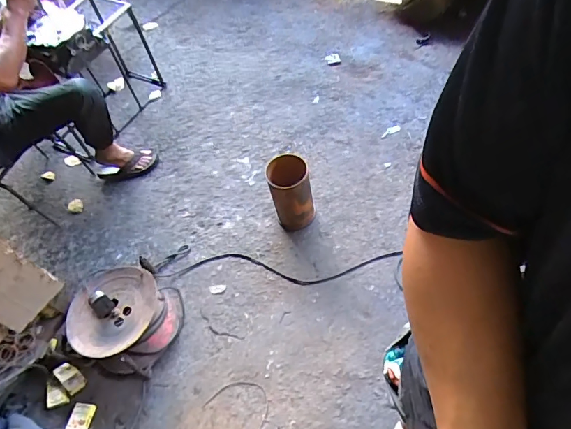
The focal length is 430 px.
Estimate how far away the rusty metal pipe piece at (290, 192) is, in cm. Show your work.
Endpoints: (281, 153), (300, 229)
True size ≈ 27.0 cm
Apparent size = √((300 − 281)² + (229 − 153)²) = 78 px
Distance from the camera = focal length × true size ÷ apparent size = 430 × 27.0 ÷ 78 = 148.8 cm
